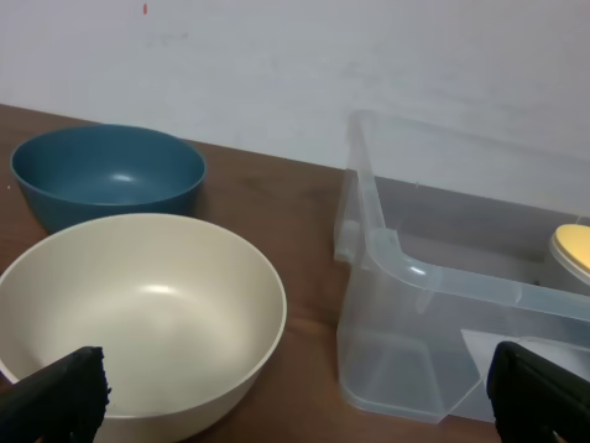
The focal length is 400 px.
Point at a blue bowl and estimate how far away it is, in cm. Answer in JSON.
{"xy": [95, 171], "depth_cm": 43.1}
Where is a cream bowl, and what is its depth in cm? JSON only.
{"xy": [145, 285], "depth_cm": 31.7}
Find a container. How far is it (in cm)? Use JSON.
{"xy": [458, 198], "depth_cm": 45.4}
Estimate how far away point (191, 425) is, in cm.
20.6
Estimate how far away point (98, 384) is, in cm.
9.2
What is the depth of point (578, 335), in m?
0.206
